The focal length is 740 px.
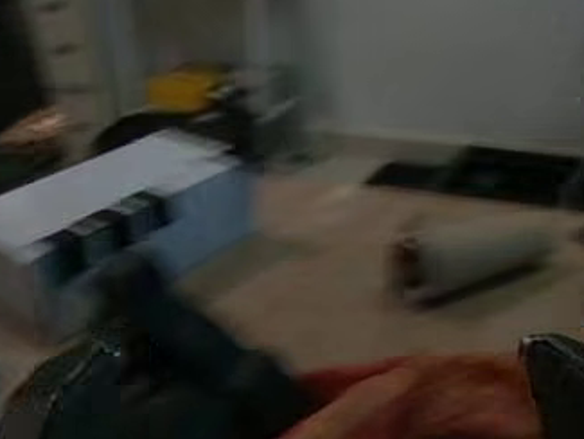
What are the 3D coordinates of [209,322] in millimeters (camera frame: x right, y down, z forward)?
(-31, 38, 270)

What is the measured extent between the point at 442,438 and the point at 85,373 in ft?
0.509

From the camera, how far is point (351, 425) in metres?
0.218

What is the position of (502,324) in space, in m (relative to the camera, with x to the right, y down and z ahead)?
(0.116, 0.058, 0.406)

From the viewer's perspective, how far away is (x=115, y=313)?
0.278 metres

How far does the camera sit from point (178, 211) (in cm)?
45.8

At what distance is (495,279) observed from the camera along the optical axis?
44.6 cm

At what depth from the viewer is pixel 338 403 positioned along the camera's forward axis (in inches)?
8.95

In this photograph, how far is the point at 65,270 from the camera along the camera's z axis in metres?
0.402

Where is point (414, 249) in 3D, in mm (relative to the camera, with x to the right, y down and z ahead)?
(70, 17, 424)

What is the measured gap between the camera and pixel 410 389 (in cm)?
22.9

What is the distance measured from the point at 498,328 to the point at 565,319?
36mm

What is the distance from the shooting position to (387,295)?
440 millimetres

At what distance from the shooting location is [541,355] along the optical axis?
10.6cm
